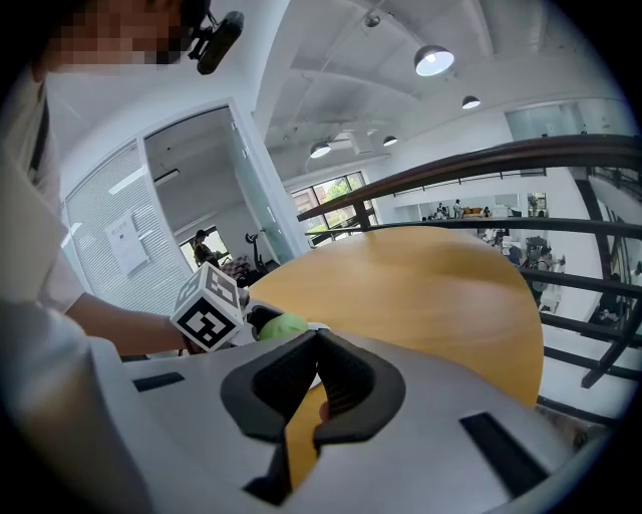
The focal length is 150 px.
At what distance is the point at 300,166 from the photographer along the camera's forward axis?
13.553ft

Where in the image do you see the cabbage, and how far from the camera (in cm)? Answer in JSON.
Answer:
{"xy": [283, 324], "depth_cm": 23.0}

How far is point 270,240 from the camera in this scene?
2.046 metres

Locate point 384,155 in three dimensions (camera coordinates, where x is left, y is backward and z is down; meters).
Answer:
(-2.678, -5.407, -4.140)

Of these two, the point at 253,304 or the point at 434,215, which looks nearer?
the point at 253,304

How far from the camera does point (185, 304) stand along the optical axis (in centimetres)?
12.3

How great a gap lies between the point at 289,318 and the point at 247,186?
6.523ft

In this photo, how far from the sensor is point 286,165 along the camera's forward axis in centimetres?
395.2

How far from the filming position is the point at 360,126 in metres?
3.428

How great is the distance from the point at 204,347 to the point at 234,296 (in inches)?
2.96

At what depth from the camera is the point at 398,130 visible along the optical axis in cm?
450.4

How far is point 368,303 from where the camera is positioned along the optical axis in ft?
1.027

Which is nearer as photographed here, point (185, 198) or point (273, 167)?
point (273, 167)

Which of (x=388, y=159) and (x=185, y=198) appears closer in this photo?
(x=185, y=198)

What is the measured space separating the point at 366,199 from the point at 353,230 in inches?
10.61

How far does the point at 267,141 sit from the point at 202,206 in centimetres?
233.3

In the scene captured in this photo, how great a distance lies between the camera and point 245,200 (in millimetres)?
3641

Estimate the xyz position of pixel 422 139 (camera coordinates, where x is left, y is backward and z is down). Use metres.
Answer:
(-3.674, -4.049, -4.139)
